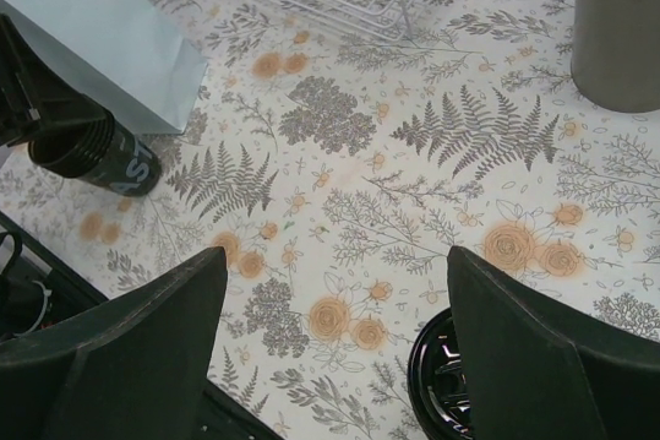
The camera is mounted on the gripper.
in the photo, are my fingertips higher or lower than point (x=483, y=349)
higher

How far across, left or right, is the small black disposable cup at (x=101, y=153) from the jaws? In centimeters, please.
left: 24.9

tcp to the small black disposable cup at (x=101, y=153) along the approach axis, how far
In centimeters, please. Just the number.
27.3

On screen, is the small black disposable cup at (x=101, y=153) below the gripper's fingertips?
no

